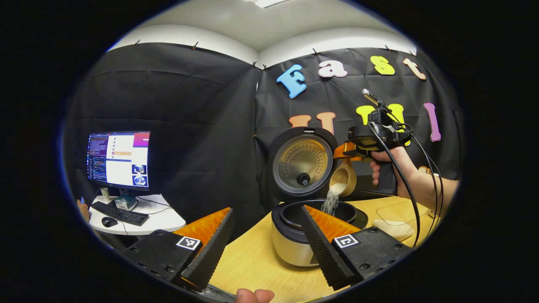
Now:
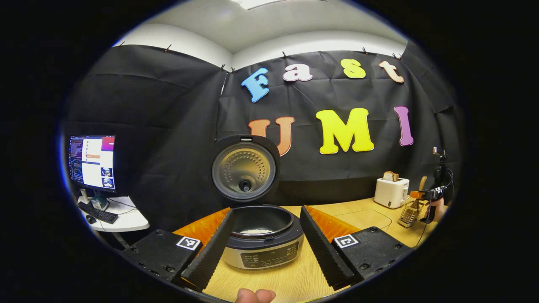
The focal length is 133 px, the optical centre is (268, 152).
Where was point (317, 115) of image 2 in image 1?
[357, 110]
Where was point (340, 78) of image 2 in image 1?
[373, 74]
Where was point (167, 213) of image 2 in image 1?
[205, 212]
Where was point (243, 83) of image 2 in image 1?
[278, 79]
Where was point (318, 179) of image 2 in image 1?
[360, 174]
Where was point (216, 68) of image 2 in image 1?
[248, 65]
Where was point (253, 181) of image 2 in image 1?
[311, 174]
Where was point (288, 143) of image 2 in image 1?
hidden
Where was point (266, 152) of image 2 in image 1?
[326, 144]
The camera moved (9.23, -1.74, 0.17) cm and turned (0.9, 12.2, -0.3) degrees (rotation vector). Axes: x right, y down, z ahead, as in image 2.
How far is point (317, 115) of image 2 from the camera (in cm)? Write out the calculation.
In image 1: (357, 110)
Lens distortion: too large to triangulate
Estimated depth ≈ 71.1 cm
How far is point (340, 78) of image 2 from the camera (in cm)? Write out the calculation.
In image 1: (373, 74)
Lens distortion: too large to triangulate
Estimated depth ≈ 64.1 cm
